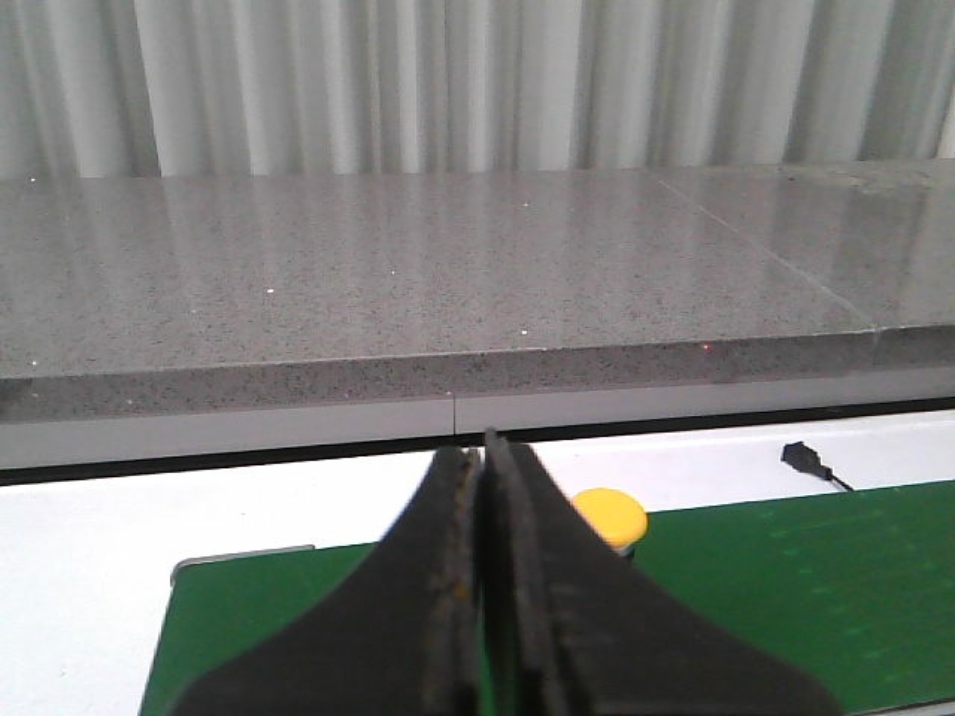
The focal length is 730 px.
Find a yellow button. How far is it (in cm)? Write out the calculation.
Location: (615, 515)
Endpoints: (593, 490), (636, 538)
Apparent size = √((636 − 593)² + (538 − 490)²) = 64 px
Real size ≈ 3.2 cm
Depth = focal length × real size / apparent size = 730 × 3.2 / 64 = 36.5 cm
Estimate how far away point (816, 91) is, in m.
1.194
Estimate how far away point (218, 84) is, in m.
1.048
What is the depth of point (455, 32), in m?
1.049
